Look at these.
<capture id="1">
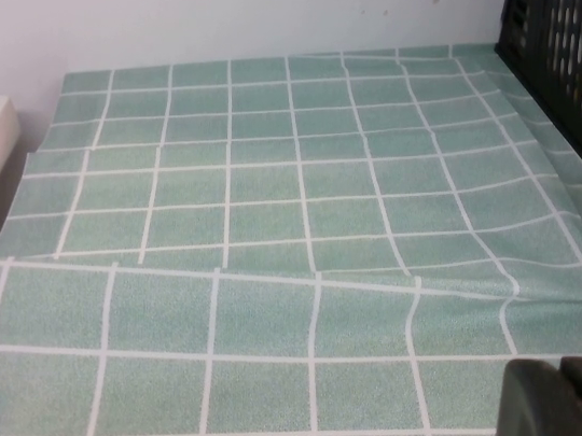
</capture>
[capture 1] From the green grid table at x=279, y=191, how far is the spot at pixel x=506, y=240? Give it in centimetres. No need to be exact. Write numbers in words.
Fourteen centimetres.
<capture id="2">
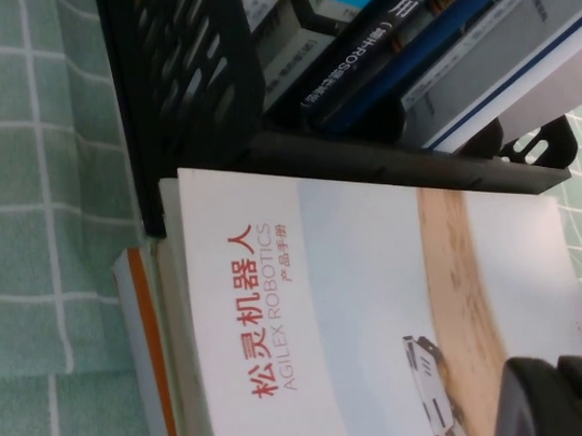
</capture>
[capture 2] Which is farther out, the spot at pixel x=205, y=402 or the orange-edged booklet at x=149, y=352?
The orange-edged booklet at x=149, y=352.
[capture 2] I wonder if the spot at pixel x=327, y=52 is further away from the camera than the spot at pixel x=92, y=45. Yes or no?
No.
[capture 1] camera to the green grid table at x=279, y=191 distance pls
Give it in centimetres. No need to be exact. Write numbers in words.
Forty-two centimetres.
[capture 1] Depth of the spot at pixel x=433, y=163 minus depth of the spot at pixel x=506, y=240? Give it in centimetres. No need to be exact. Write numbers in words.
Seven centimetres.
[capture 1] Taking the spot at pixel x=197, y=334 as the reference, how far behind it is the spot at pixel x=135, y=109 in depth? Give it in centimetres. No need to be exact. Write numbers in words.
Twenty centimetres.
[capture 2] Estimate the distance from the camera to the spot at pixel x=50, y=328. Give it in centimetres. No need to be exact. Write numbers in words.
Twenty-six centimetres.
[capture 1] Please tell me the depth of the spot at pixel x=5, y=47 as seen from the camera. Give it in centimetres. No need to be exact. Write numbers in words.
Fifty-three centimetres.
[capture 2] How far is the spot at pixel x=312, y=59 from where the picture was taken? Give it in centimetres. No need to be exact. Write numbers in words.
Twenty-eight centimetres.
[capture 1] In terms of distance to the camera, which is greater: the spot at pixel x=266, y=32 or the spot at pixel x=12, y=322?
The spot at pixel x=266, y=32.
